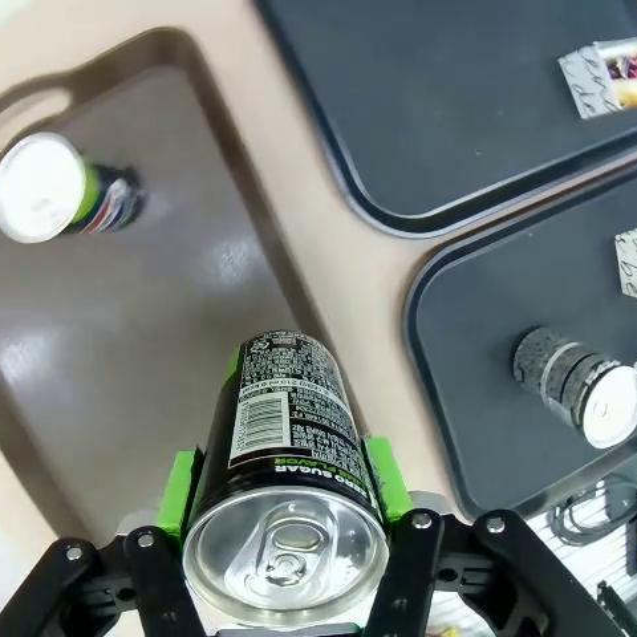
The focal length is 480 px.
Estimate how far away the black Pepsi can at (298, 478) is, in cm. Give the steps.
Real span ≈ 4.5 cm
Edges: (199, 478), (370, 478)
Span in the image = 370 − 199 = 171 px
Depth = focal length × real span ÷ span in the image = 480 × 4.5 ÷ 171 = 12.6 cm
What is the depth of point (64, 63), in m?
0.31
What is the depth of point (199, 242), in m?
0.33
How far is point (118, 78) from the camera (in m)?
0.30
